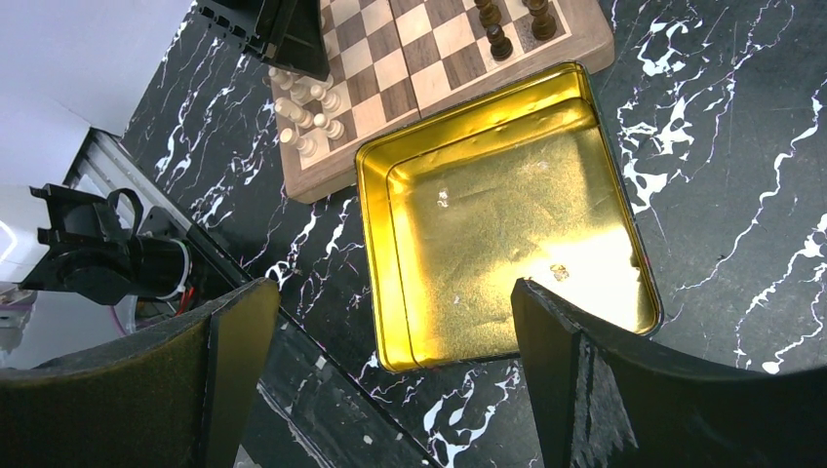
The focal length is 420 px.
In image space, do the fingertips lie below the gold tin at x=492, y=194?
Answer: yes
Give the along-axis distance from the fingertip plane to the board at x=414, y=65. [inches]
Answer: 10 inches
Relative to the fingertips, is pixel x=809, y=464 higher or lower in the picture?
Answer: lower
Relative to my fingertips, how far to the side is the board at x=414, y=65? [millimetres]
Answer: right 12 millimetres
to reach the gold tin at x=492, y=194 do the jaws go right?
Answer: yes
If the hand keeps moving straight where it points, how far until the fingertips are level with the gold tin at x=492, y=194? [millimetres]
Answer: 147 millimetres
